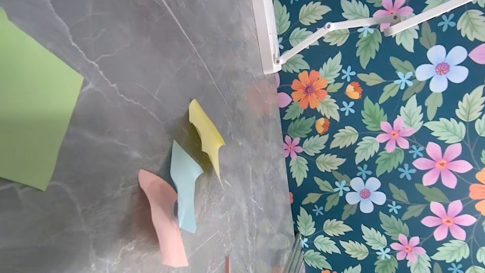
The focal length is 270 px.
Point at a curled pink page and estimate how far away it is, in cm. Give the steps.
Pixel: (161, 194)
Edge pixels: (153, 173), (180, 266)
Apparent size = sqrt((180 - 153)**2 + (266 - 173)**2) = 97 px
Physical size ~ 8.0 cm
Distance from the camera = focal length * physical size / apparent size = 270 * 8.0 / 97 = 22.3 cm
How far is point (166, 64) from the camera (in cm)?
26.7
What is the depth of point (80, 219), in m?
0.175
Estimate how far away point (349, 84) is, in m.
0.657
